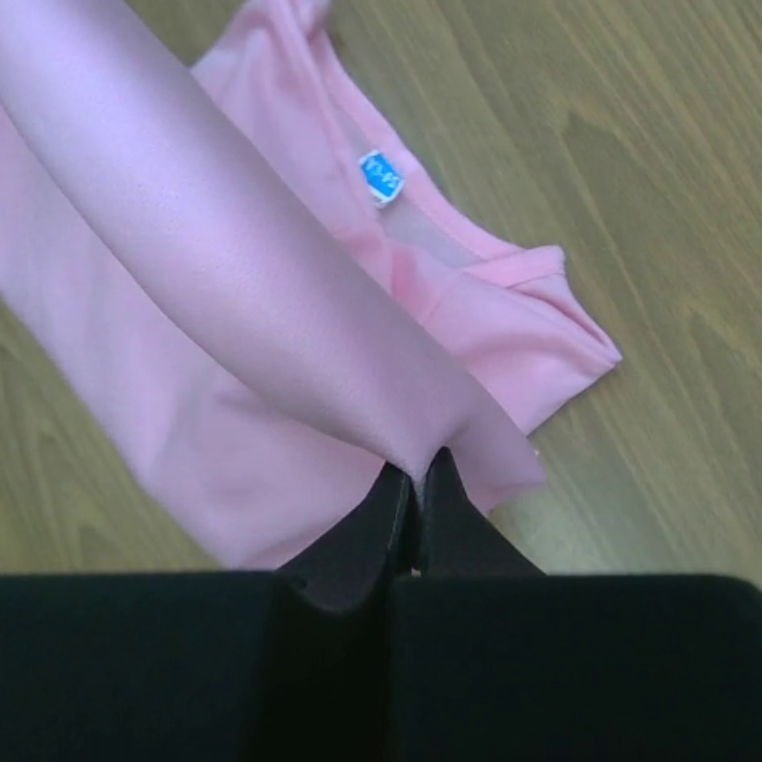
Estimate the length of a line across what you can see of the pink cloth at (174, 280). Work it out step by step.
True size ~ 18.0 cm
Edge pixels: (60, 365), (387, 123)
Apparent size = sqrt((387 - 60)**2 + (365 - 123)**2) = 407 px
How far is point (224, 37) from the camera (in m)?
0.283
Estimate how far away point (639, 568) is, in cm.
27.0
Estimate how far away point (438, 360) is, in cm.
15.1
